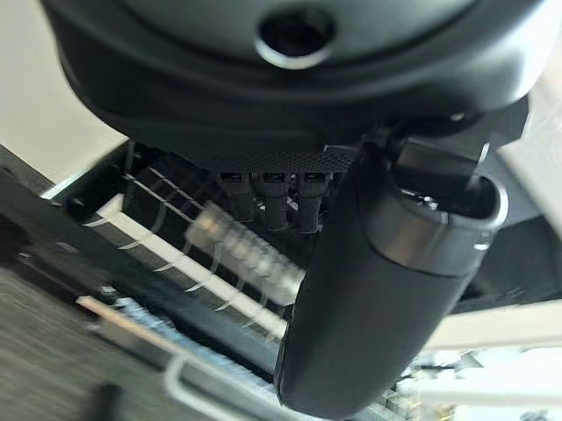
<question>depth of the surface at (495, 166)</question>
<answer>I'd estimate 0.254 meters.</answer>
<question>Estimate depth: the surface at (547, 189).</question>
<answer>Roughly 0.245 meters from the viewpoint.</answer>
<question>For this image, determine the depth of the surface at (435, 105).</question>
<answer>It's 0.049 meters away.</answer>
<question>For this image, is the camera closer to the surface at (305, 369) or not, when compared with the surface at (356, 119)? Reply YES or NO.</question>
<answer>NO</answer>
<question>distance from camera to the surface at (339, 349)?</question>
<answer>It's about 0.073 meters away.</answer>
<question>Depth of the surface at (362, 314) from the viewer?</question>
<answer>I'd estimate 0.065 meters.</answer>
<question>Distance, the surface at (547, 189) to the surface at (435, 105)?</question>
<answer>Estimated: 0.286 meters.</answer>
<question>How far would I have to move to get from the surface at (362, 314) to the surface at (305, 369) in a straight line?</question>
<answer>It's about 0.029 meters.</answer>
